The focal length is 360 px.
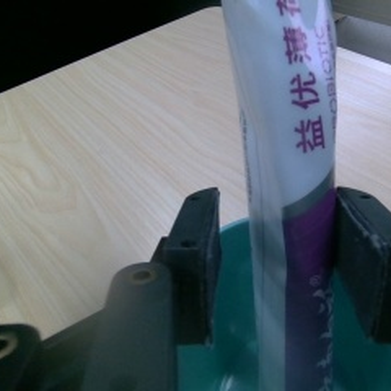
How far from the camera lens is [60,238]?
0.907 ft

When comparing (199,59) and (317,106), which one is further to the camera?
(199,59)

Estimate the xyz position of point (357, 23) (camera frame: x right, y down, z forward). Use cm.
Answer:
(68.2, -72.8, 140.6)

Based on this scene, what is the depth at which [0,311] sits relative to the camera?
243mm

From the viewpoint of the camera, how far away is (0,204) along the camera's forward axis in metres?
0.316

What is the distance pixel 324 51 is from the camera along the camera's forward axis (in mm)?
72

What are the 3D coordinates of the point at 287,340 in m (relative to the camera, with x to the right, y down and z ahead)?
(0.025, 0.040, 0.093)

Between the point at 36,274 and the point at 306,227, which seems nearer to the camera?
the point at 306,227

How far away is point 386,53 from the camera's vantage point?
1372 mm

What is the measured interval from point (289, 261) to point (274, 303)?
1.4 cm

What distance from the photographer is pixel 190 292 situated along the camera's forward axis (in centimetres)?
7.5

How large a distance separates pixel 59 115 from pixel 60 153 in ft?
0.227

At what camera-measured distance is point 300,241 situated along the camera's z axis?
0.084 metres

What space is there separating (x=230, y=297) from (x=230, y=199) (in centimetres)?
13.0

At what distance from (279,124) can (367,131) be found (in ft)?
0.870

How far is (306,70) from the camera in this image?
0.235 ft

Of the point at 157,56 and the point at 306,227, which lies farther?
the point at 157,56
